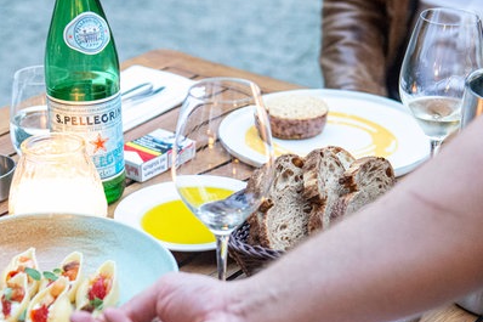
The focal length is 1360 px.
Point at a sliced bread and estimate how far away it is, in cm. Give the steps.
Location: (280, 205)
Edges: (274, 249), (290, 153)
Size in the image = sqrt((290 - 274)^2 + (249 - 153)^2) = 97 px
Real size ≈ 9.1 cm
Depth = focal length * real size / size in the image = 1360 * 9.1 / 97 = 127.6 cm
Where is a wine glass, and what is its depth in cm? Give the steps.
Location: (215, 158)
Edges: (220, 277), (222, 78)
Size in the image = sqrt((222 - 220)^2 + (277 - 78)^2) = 199 px
Real size ≈ 17.2 cm
Depth = focal length * real size / size in the image = 1360 * 17.2 / 199 = 117.5 cm
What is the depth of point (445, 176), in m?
1.030
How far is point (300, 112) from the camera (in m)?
1.529
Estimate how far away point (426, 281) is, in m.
1.023
